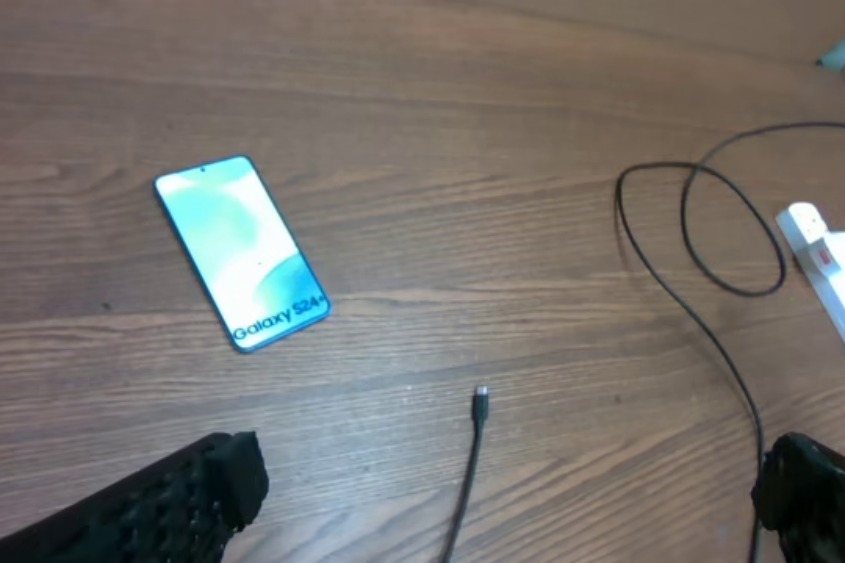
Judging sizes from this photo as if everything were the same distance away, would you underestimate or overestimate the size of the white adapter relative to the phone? underestimate
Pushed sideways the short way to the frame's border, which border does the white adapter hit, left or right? right
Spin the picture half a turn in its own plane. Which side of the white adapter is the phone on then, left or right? right
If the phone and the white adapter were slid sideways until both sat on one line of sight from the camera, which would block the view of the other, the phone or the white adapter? the phone
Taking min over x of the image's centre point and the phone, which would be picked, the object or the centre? the object
